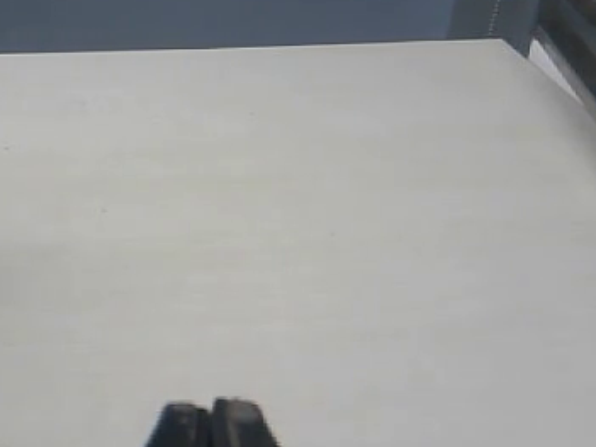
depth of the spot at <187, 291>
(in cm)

40.3 cm.

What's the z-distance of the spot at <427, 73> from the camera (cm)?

62.3 cm.

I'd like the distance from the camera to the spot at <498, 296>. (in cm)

42.0 cm.

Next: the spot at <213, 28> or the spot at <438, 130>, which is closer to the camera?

The spot at <438, 130>.

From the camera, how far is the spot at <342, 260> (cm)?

43.3 cm.

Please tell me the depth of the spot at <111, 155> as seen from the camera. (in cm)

50.2 cm.

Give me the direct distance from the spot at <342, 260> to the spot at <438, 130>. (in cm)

16.1 cm.

